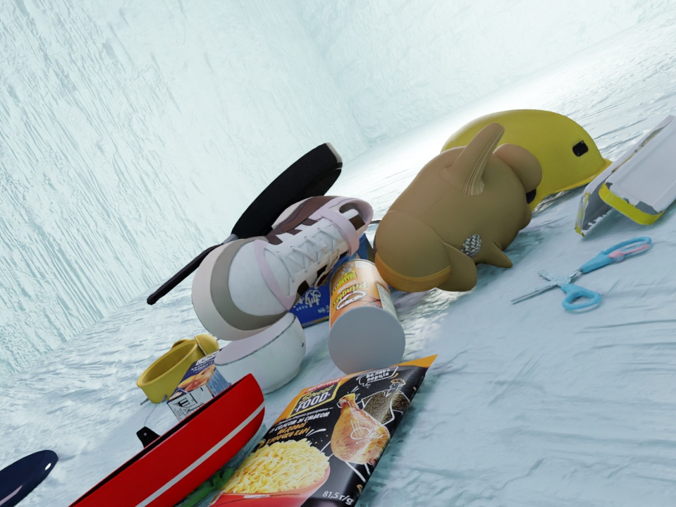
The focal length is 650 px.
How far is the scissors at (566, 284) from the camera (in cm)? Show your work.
Opposite edges: (513, 299), (645, 251)
Real size parallel to the image plane: about 12.8 cm
Size in the image = sqrt((645 - 513)^2 + (299 - 251)^2) = 140 px
Depth = focal length * real size / size in the image = 650 * 12.8 / 140 = 59.4 cm
